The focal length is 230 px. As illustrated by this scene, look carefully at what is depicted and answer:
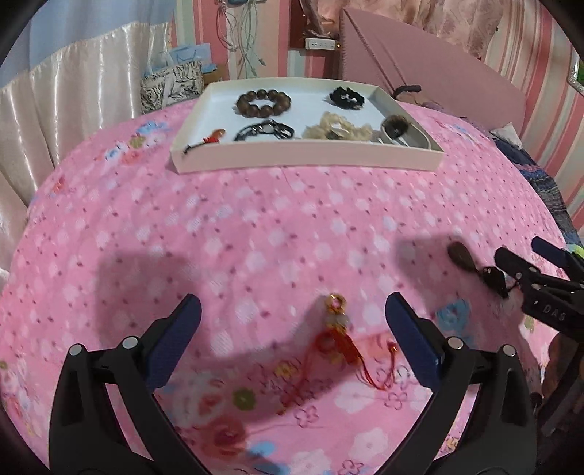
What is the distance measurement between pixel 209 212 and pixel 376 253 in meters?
0.149

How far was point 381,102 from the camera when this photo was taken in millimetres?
356

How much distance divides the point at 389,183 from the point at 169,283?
0.237 m

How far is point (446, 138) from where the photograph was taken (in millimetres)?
311

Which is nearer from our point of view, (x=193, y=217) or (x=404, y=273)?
(x=404, y=273)

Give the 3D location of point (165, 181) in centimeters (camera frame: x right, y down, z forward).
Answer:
(-14.0, -5.7, 21.8)

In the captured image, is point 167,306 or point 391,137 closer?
point 167,306

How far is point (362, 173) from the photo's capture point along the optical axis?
0.238m

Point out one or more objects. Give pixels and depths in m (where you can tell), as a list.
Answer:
- little red-haired figure charm [211,138]
- dark cord bracelet [264,131]
- red tassel charm [339,329]: 0.137 m
- cream frilly scrunchie [339,129]: 0.250 m
- shallow white tray [307,160]: 0.232 m
- brown bead bracelet [263,102]

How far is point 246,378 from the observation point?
11.6 centimetres

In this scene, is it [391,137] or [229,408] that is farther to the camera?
[391,137]

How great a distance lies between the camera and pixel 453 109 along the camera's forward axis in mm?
1005

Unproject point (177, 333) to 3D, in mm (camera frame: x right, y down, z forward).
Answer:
(-47, 42, 79)

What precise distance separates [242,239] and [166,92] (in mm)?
665

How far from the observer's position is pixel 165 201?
0.659 feet

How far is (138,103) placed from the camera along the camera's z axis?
43.1 cm

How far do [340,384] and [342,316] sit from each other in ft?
0.153

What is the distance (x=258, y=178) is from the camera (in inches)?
8.79
